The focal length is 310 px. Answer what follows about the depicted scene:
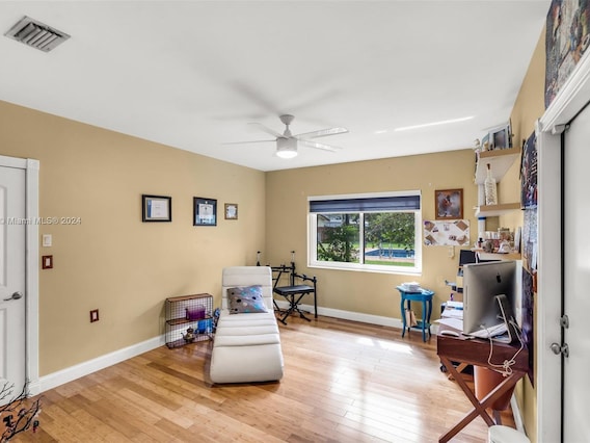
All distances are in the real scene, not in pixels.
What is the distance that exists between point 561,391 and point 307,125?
259 centimetres

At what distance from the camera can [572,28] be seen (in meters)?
1.19

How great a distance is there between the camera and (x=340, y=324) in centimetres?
451

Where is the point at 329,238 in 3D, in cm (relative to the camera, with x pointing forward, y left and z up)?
(517, -57, -29)

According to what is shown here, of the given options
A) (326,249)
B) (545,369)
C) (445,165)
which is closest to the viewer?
(545,369)

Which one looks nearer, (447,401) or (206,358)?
(447,401)

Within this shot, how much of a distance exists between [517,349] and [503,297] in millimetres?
302

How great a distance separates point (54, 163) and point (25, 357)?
1.68 meters

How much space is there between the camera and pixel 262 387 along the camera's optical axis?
2776mm

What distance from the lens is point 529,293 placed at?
1921 millimetres

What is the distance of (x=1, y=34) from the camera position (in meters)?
1.58

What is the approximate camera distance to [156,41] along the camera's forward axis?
1.66 metres

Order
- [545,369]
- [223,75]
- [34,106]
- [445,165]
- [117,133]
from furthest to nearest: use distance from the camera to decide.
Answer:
[445,165] → [117,133] → [34,106] → [223,75] → [545,369]

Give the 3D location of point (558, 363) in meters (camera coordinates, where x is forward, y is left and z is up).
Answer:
(1.52, -1.24, -0.67)

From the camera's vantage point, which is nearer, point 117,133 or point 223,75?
point 223,75

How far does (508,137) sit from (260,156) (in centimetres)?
297

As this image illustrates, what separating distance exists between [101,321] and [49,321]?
48cm

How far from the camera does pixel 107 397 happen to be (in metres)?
2.53

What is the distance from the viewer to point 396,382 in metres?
2.91

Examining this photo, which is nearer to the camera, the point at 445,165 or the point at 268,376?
the point at 268,376

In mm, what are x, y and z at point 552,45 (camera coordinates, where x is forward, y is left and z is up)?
(1467, -1168, 803)

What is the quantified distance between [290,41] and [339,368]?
292 cm

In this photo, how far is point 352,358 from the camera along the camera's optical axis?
11.2ft
